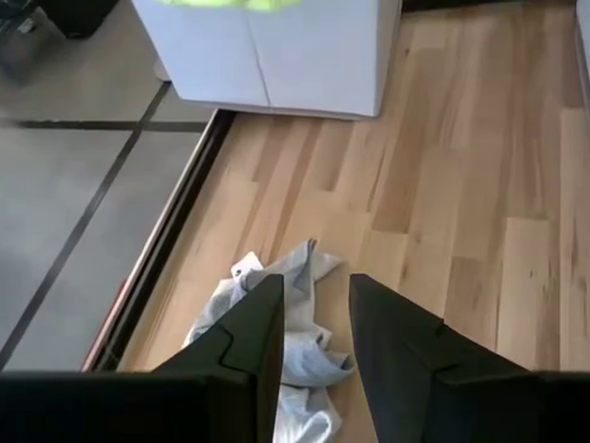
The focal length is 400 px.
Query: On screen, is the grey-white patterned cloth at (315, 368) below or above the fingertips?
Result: below
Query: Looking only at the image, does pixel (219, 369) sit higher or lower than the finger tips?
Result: lower
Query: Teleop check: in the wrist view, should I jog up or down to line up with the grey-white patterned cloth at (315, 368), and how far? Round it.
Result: down 0.18 m
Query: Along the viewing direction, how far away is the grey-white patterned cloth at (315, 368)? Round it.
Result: 0.34 m
